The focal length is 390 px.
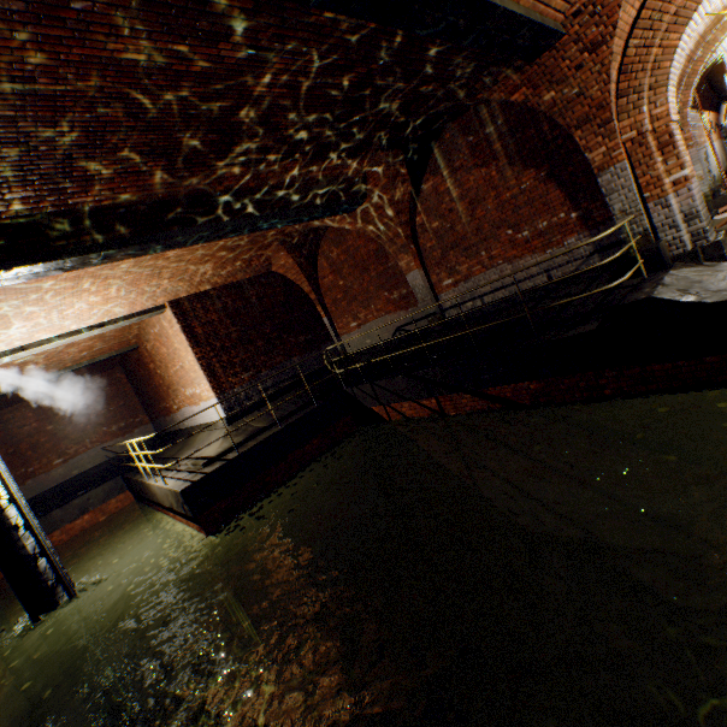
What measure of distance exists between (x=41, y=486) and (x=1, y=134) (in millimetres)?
17533

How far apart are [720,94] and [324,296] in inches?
613

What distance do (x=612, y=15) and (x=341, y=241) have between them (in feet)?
26.6

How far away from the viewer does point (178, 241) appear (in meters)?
6.80

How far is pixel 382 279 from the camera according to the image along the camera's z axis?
1179cm

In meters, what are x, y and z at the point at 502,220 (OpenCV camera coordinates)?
(3.13, -3.22, 8.66)

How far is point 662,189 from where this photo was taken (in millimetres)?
6555

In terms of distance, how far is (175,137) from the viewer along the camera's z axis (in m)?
4.85

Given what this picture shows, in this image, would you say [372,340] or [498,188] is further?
[372,340]

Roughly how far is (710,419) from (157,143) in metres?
8.44

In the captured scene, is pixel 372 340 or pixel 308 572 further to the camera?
pixel 372 340

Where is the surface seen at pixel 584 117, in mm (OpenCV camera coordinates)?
(3847, -4295, 6673)

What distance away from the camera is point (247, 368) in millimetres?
12091

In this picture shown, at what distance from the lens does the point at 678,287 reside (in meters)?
5.66

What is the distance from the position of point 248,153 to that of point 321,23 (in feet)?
8.46

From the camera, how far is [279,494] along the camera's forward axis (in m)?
8.99

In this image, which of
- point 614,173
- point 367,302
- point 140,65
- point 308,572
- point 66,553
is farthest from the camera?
point 66,553

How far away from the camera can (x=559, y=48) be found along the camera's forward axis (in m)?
6.03

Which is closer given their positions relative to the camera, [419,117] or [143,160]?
[143,160]

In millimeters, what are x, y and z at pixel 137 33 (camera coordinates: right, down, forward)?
(-1875, -2744, 3155)

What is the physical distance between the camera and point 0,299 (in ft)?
22.9

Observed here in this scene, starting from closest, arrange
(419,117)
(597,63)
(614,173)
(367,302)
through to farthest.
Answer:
(597,63), (614,173), (419,117), (367,302)

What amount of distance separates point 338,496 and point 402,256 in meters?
6.84
